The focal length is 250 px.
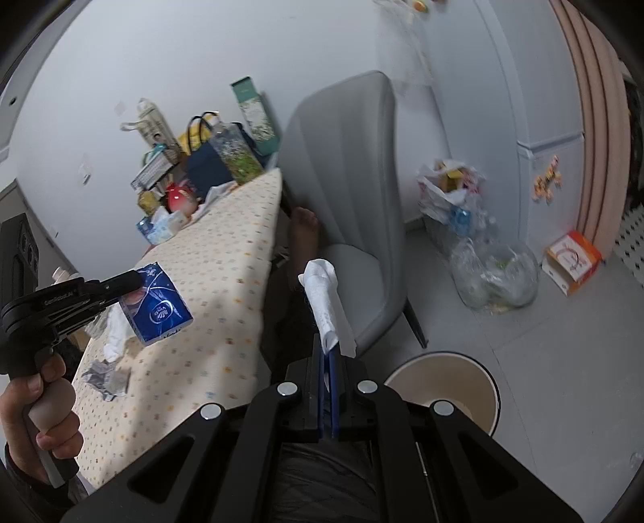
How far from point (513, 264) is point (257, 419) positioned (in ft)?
2.879

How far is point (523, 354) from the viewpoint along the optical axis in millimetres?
626

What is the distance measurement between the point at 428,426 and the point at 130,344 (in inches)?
17.88

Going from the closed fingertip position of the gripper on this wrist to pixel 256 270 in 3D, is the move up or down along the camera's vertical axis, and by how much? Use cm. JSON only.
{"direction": "up", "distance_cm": 4.3}

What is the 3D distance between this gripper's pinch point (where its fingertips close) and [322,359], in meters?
0.028

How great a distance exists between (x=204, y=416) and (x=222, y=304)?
0.224m

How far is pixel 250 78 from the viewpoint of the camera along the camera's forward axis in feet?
2.280

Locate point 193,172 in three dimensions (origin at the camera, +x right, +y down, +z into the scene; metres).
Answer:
(-0.424, -0.341, 0.685)

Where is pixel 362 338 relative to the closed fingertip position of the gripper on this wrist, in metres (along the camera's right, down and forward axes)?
(0.085, 0.100, 0.391)

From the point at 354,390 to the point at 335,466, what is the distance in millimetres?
232

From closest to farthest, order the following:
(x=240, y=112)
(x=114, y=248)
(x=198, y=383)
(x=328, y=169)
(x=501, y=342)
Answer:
(x=198, y=383), (x=328, y=169), (x=501, y=342), (x=240, y=112), (x=114, y=248)

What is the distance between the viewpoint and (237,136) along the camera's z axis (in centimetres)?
57.5

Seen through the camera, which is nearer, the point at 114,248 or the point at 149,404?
the point at 149,404

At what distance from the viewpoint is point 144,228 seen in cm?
76.5

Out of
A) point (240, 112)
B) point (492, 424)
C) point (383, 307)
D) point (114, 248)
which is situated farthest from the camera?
point (114, 248)

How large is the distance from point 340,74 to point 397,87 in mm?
248

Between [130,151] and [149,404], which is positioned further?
[130,151]

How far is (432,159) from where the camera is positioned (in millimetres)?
1022

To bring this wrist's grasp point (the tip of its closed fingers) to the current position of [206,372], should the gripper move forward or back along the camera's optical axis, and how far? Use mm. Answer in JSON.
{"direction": "forward", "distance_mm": 77}

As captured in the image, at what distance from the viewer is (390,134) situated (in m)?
0.347

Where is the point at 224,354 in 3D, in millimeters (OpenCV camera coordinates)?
(-98, 79, 226)

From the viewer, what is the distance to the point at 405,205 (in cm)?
118.5

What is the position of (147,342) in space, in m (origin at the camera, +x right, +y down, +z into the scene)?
(-0.153, 0.058, 0.172)

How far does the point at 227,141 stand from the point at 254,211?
295 millimetres

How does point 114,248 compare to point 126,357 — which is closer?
point 126,357

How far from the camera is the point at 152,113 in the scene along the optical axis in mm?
710

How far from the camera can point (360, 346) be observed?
20.56 inches
